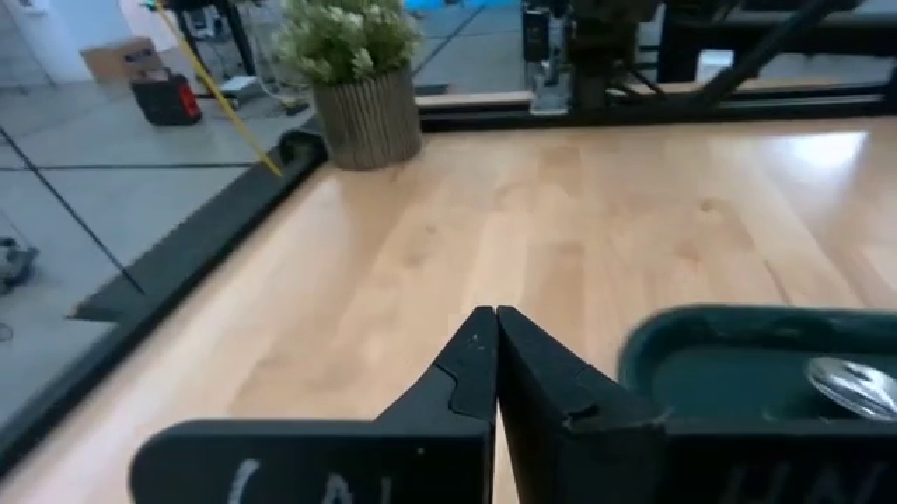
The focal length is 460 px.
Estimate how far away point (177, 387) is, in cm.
32.7
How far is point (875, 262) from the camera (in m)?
0.343
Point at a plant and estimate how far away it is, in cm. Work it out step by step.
Position in the image: (344, 39)
Edges: (275, 42), (416, 42)
Size in pixels = 416 - 275 = 141 px
Actual size ≈ 16.4 cm
Depth = focal length · actual size / size in pixels = 460 · 16.4 / 141 = 53.5 cm
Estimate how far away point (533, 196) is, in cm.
48.9
